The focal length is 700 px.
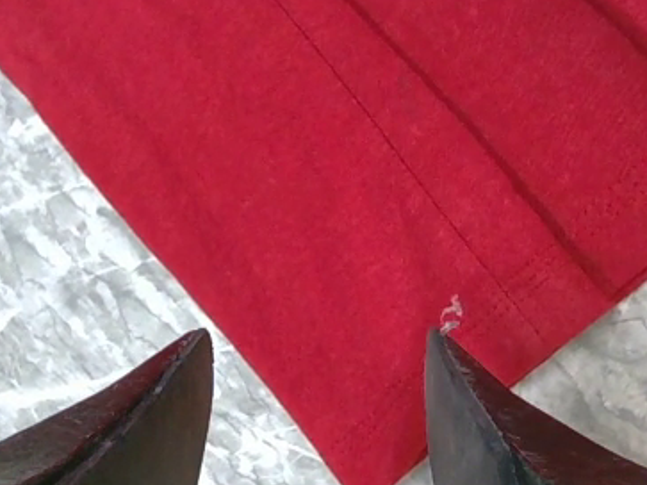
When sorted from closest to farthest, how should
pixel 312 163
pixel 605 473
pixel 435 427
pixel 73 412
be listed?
pixel 605 473
pixel 73 412
pixel 435 427
pixel 312 163

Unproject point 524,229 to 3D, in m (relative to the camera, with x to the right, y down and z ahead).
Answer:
(0.062, -0.004, 0.214)

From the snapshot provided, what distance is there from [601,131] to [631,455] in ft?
0.328

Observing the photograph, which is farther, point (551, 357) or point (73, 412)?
point (551, 357)

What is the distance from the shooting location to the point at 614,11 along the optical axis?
198mm

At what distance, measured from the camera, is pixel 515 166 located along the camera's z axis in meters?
0.213

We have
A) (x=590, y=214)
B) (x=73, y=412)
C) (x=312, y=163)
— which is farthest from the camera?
(x=312, y=163)

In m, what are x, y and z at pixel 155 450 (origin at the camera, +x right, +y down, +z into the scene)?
(-0.025, 0.031, 0.104)

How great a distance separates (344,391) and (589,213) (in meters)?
0.099

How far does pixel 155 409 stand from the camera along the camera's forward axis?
10.4cm

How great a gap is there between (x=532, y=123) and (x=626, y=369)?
80 mm

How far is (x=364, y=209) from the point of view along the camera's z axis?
23.0 cm

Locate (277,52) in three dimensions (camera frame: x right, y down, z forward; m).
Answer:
(-0.015, -0.063, 0.234)

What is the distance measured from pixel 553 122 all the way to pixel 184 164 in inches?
4.97

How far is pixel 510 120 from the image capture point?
0.695 ft

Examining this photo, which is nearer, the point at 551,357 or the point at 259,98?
the point at 551,357

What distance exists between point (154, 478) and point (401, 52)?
159 mm

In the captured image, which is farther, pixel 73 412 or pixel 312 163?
pixel 312 163

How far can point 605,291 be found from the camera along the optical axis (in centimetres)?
20.8

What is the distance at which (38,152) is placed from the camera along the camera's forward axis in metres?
0.281

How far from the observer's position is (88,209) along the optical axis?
0.276 m

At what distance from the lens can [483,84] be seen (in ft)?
0.700

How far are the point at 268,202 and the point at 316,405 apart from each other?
0.239ft
